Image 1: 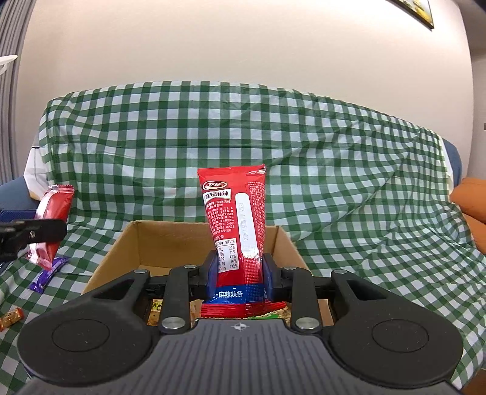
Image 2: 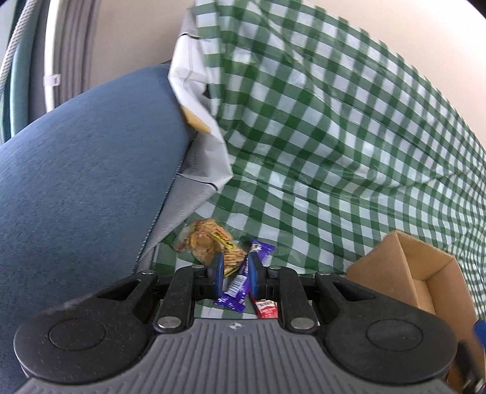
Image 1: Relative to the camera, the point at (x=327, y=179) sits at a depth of 67 centimetres.
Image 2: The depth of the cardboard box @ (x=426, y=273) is 37 centimetres.
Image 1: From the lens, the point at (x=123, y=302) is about 6 centimetres away.
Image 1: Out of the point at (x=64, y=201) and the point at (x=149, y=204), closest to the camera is the point at (x=64, y=201).
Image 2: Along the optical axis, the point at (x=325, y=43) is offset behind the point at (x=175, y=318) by 31 centimetres.
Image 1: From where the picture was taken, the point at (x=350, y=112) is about 69 centimetres away.
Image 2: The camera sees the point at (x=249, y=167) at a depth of 50 centimetres.
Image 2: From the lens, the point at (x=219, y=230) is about 30 centimetres away.
